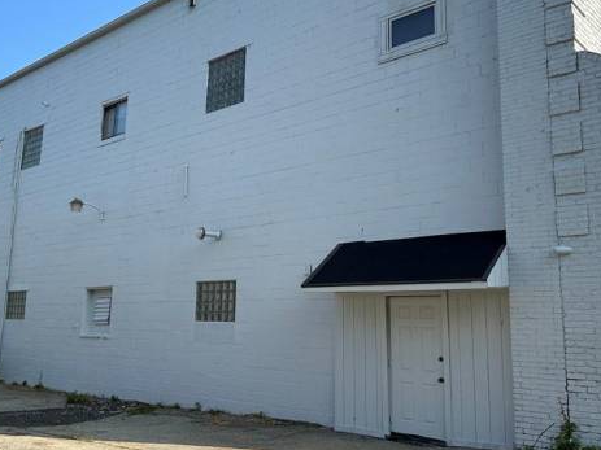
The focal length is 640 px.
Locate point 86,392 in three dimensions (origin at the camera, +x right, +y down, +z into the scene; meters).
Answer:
(-4.74, 3.69, 14.19)

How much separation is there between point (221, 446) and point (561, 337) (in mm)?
4386

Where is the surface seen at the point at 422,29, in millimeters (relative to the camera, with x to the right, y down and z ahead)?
(1853, -2988, 9713)

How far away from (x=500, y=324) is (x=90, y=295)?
9.83 metres

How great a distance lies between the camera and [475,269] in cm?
764

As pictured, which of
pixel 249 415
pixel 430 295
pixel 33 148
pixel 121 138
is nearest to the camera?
pixel 430 295

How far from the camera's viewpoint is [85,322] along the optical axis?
47.9ft

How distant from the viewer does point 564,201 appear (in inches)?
306

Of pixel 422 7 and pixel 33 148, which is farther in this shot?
pixel 33 148

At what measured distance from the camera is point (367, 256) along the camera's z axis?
9232 mm

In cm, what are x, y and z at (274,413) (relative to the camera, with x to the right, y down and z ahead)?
(-43, 304, 1054)

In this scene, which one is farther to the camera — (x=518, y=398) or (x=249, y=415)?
(x=249, y=415)

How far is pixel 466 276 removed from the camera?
7563 millimetres

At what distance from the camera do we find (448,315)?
875 cm

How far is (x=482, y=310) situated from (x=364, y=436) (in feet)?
8.08

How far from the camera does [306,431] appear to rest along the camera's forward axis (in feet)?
31.1

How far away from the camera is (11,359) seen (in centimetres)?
1666

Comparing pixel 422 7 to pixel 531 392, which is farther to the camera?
pixel 422 7

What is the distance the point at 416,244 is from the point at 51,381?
33.9ft

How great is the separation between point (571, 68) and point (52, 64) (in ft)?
46.1

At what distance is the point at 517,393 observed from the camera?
783 cm

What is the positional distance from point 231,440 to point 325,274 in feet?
8.54

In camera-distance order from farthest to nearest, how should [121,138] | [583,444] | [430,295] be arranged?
[121,138]
[430,295]
[583,444]
